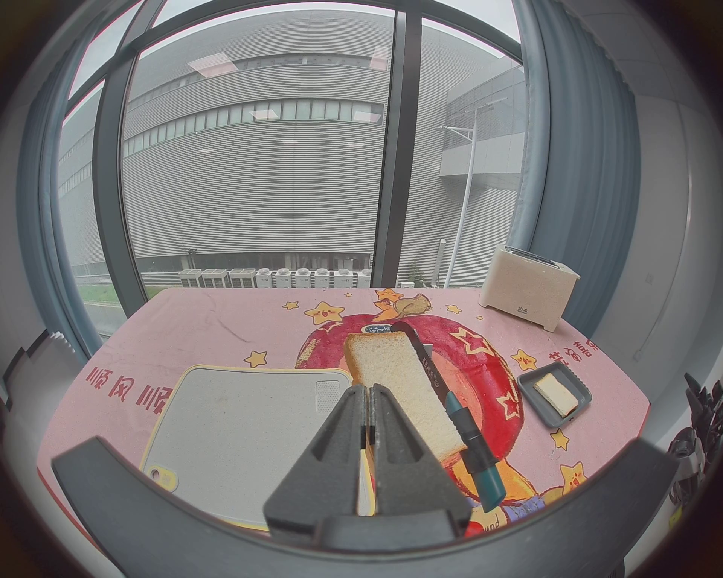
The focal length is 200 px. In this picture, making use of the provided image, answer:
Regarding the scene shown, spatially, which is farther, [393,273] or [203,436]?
[393,273]

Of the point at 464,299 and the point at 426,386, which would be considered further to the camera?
the point at 464,299

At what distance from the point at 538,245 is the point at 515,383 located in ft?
2.56

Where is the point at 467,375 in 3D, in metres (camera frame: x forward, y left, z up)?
(0.291, -0.175, -0.140)

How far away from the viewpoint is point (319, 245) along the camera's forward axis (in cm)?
79.0

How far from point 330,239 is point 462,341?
61.3cm

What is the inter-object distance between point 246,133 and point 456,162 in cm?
82.8

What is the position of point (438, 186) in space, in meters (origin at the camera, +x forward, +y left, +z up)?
(0.723, -0.315, 0.425)

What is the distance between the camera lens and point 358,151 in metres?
0.65

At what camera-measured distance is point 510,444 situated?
0.18 metres

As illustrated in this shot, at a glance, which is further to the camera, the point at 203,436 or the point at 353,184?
the point at 353,184

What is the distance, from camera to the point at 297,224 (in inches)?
29.03

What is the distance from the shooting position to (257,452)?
0.16m

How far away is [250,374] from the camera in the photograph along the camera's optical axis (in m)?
0.26

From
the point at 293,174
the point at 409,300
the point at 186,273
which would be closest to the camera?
the point at 409,300

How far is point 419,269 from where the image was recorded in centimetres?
89.5

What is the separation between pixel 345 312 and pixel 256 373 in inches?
8.65

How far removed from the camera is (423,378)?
0.10m

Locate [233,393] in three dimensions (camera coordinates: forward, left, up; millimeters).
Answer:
(223, 172, -139)

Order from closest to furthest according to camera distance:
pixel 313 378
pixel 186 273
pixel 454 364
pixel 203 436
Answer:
pixel 203 436 < pixel 313 378 < pixel 454 364 < pixel 186 273

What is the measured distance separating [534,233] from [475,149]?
1.485 ft

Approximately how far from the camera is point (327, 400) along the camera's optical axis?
23.8cm

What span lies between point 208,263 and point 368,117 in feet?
2.93
